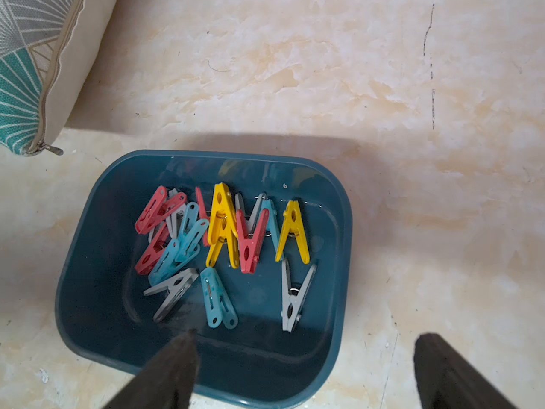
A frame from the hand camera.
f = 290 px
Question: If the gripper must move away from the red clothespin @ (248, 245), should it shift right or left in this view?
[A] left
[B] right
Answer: [B] right

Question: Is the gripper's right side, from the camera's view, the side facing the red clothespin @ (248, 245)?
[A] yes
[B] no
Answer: [B] no

